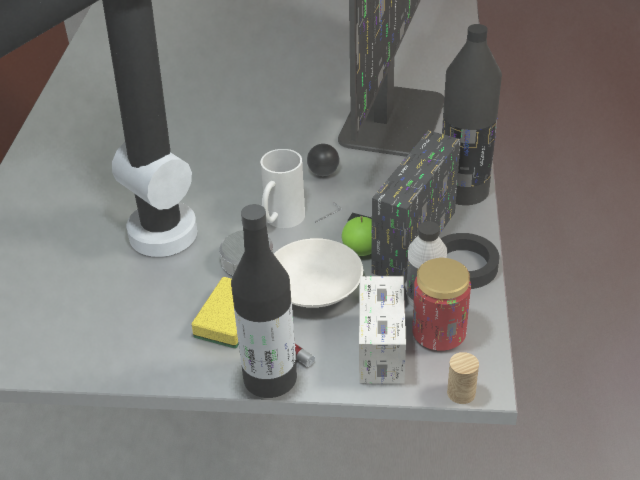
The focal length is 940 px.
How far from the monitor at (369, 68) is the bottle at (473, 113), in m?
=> About 0.18 meters.
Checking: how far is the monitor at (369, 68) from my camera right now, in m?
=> I'd estimate 1.51 meters.
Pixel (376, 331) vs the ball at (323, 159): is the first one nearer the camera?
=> Yes.
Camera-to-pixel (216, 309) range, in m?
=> Depth: 1.39 meters.
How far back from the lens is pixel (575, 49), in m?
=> 3.85 meters from the camera.
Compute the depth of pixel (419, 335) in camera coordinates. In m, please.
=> Depth: 1.34 meters.
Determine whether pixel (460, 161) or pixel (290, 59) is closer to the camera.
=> The closer one is pixel (460, 161).
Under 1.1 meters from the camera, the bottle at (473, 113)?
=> No.
